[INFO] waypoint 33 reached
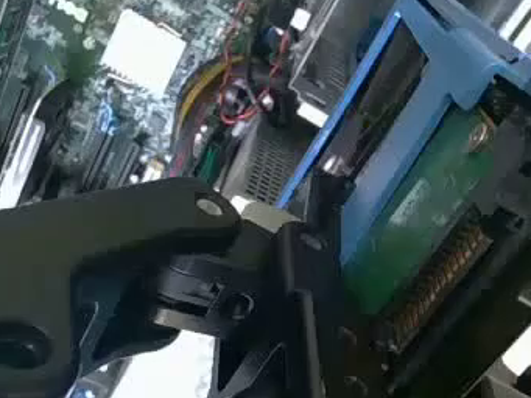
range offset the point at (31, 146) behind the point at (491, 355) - 12.3 inches.
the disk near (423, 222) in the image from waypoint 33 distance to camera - 4.1 inches.
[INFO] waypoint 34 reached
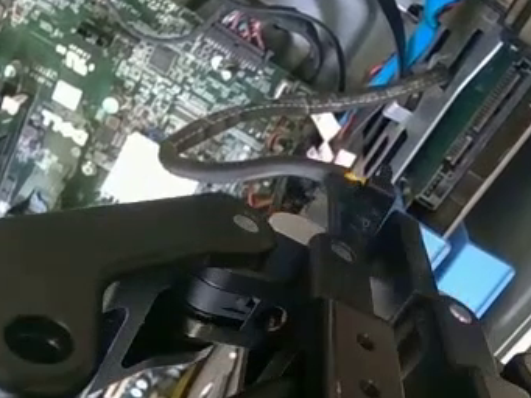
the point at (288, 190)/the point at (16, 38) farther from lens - The point at (16, 38).
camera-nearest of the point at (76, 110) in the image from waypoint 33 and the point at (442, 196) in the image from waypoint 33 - The point at (442, 196) in the image from waypoint 33.
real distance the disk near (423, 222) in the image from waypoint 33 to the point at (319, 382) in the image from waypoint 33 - 1.5 inches.
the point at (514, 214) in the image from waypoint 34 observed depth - 10.2 inches.
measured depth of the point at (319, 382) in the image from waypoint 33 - 3.1 inches.
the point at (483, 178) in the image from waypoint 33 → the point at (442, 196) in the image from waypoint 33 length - 0.4 inches.
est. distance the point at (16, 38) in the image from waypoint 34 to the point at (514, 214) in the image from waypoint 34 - 10.6 inches.
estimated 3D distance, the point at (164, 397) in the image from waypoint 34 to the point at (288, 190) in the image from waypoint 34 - 7.8 inches.
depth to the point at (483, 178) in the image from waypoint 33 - 3.7 inches.
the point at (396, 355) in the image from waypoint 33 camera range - 3.9 inches.
